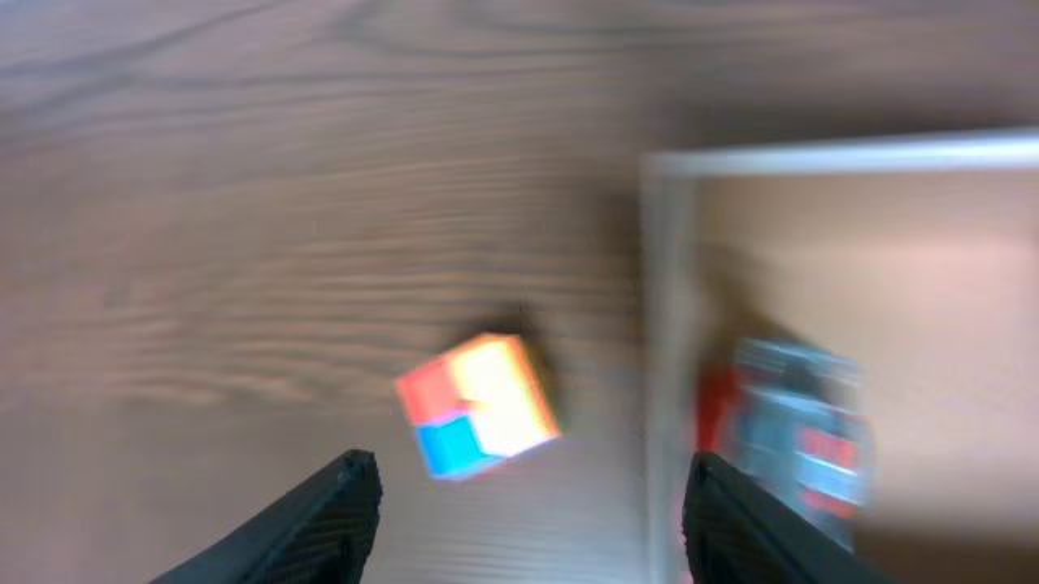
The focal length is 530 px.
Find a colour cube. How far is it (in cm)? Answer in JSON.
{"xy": [478, 411], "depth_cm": 23.0}
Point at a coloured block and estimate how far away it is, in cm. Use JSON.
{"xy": [456, 459], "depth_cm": 22.7}
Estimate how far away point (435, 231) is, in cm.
31.1
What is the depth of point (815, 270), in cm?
25.8
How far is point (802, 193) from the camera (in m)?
0.207
